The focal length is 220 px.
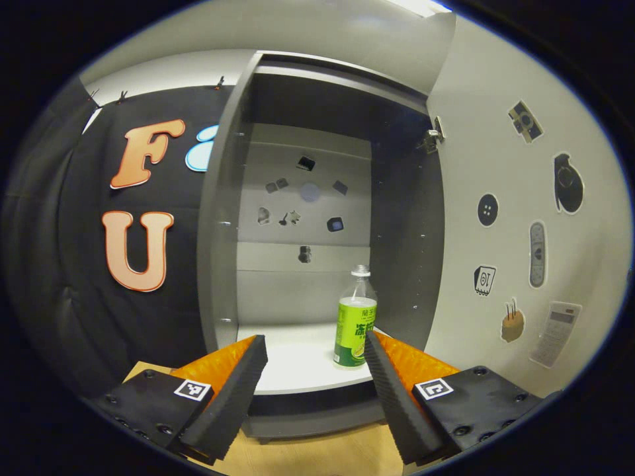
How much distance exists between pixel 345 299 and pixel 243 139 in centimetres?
36.3

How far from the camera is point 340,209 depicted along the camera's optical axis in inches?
21.80

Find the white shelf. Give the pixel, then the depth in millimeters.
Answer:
(303,363), 317 millimeters

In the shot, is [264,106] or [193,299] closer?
[264,106]

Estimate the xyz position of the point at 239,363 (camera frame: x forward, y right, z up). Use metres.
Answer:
(0.100, -0.047, -0.085)

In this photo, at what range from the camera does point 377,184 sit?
55.2 centimetres

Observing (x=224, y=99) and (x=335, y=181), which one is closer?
(x=335, y=181)

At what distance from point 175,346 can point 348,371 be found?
0.639 meters

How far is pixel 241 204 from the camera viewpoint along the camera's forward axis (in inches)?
18.88

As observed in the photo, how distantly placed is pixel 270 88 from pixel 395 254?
482 mm

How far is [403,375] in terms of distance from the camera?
82 mm

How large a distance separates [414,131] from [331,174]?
25.7 cm

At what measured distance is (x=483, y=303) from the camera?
0.214 m

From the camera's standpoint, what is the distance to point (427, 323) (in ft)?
1.064

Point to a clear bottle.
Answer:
(355, 317)

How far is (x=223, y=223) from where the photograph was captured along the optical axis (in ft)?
0.864

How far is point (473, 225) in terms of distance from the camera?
9.89 inches

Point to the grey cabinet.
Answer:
[223, 218]

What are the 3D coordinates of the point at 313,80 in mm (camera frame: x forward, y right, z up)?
(277, -5, 319)

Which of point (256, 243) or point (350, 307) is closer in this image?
point (350, 307)
